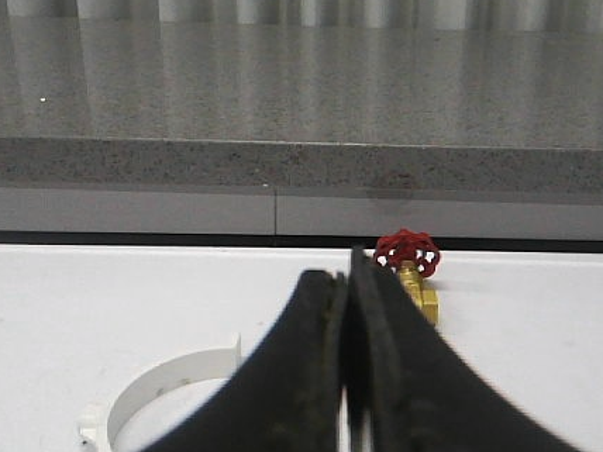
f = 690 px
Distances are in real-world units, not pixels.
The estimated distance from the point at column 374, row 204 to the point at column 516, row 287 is 13 centimeters.
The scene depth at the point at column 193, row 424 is 8 centimeters.
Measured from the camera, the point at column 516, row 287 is 53 centimeters away.
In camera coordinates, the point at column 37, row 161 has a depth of 58 centimeters.
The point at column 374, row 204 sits 58 centimeters from the camera.
